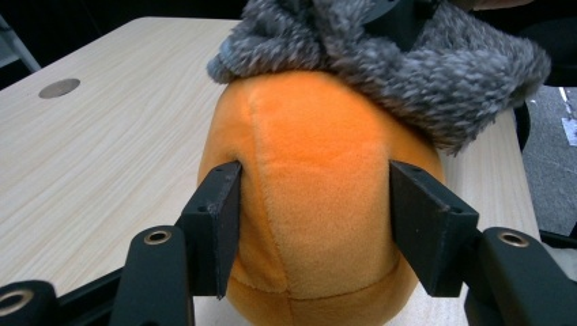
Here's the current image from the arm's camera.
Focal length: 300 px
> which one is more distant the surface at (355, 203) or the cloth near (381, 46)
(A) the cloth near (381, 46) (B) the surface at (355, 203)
(A) the cloth near (381, 46)
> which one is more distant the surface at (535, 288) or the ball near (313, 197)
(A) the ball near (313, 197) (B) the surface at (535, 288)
(A) the ball near (313, 197)
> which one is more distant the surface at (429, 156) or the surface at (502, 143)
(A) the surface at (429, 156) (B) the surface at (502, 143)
(B) the surface at (502, 143)
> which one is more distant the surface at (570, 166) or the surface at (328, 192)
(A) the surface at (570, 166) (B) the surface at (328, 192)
(A) the surface at (570, 166)
